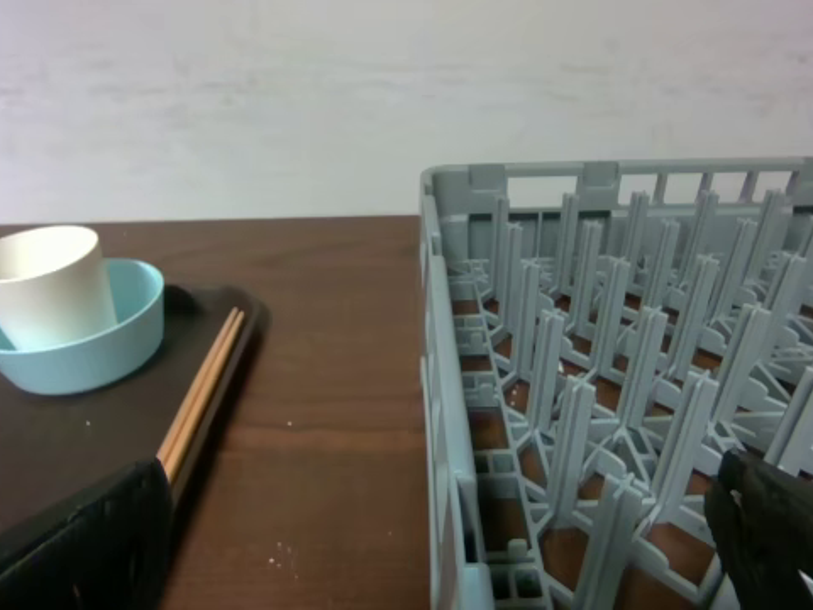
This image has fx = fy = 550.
the white cup at (38, 256) distance along gripper axis	267mm.
gripper advance to level with the bowl at (71, 366)	222mm.
lateral correction for the bowl at (71, 366)	Left.
lateral gap to the white cup at (38, 256)	Left by 262mm.
